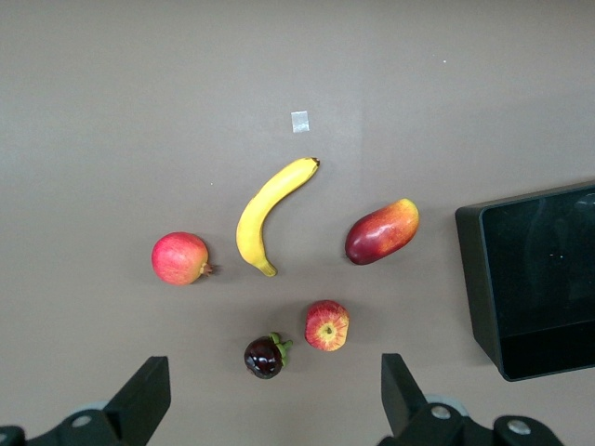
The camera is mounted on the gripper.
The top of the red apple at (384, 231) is fifty-seven millimetres above the table.
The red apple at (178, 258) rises sixty-four millimetres from the table.
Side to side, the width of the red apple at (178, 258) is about seventy-seven millimetres.
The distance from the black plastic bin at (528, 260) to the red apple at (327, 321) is three hundred twenty-nine millimetres.
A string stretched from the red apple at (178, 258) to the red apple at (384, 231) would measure two hundred eighty-seven millimetres.
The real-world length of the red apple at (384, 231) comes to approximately one hundred seventeen millimetres.
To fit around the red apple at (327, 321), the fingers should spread fifty-nine millimetres.
